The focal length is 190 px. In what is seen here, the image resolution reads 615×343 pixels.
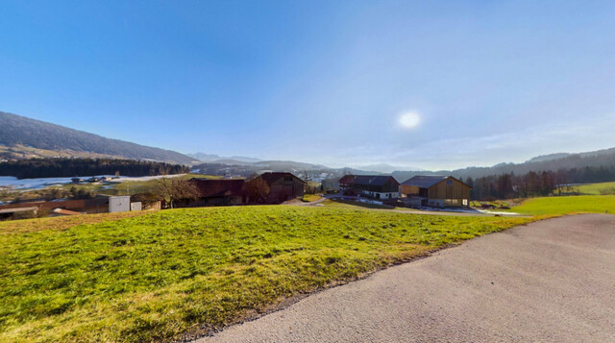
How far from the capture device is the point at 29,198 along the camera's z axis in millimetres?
65688

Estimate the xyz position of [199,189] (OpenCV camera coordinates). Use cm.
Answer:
(-2329, 393, 4128)

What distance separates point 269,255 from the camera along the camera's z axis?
8.55 metres

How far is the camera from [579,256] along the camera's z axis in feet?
27.3

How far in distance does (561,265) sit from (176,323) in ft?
42.8

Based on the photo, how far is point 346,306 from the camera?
493 centimetres

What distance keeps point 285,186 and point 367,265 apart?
45.2 meters

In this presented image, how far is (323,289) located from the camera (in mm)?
5727

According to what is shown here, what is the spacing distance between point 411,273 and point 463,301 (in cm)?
163

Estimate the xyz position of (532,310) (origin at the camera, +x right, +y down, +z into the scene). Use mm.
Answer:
(5631, 3482, 4789)

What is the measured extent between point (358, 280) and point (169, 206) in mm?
40638

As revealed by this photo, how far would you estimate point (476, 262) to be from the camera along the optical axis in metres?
7.60

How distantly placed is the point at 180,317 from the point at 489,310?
24.6 feet

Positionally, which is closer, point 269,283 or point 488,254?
point 269,283

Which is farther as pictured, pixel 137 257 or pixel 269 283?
pixel 137 257

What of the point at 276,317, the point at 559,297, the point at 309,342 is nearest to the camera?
the point at 309,342

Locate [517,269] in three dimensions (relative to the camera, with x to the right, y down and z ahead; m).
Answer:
(7.71, 3.60, 7.04)

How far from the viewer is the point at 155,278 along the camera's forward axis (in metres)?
6.87

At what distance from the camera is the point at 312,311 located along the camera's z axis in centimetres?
473

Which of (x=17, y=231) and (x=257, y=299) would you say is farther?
(x=17, y=231)

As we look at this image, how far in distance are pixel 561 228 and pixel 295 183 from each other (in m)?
45.9

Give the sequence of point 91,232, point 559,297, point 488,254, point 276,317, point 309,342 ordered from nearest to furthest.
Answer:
1. point 309,342
2. point 276,317
3. point 559,297
4. point 488,254
5. point 91,232

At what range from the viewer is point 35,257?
834cm
